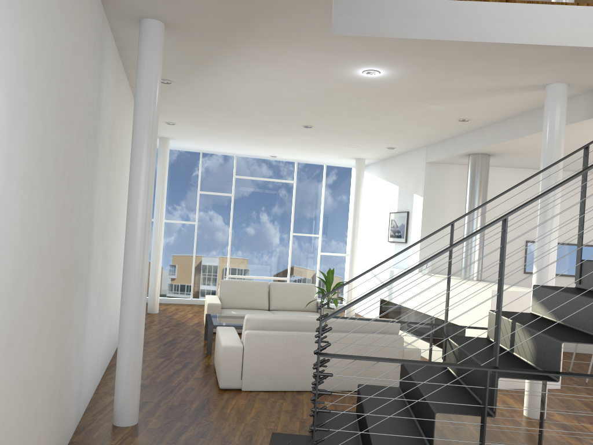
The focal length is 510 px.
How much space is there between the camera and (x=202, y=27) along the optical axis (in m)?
3.10

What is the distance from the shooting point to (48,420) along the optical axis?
7.36ft

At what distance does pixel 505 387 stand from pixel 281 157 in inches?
193

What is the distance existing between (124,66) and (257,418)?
2.79 meters

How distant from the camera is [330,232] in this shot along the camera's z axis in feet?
28.4

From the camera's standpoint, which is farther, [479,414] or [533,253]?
[533,253]

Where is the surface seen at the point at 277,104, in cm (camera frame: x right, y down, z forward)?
(-18, -123, 479)

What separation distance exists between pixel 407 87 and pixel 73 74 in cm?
259

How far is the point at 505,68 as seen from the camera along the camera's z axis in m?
3.45

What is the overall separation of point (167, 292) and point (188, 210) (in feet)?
4.41

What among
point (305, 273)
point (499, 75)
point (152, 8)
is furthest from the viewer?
point (305, 273)

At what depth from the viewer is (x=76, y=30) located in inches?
89.4

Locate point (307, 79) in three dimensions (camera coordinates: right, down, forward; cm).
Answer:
(9, -121, 398)

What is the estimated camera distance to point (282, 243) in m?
8.48

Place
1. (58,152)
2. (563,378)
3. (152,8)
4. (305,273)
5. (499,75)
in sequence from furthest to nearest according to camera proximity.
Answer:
(305,273) > (563,378) > (499,75) > (152,8) > (58,152)

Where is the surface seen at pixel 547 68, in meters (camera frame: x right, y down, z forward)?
(1.66, -1.11, 3.39)

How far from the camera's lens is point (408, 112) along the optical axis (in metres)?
4.76

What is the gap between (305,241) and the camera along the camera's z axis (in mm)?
8568

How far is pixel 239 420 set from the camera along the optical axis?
3249mm

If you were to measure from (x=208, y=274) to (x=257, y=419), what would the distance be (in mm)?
5086

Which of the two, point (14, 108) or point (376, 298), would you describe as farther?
point (376, 298)

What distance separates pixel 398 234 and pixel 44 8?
225 inches
